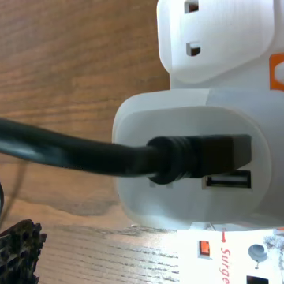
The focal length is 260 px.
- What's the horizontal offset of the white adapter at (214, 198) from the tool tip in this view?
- right: 18 millimeters
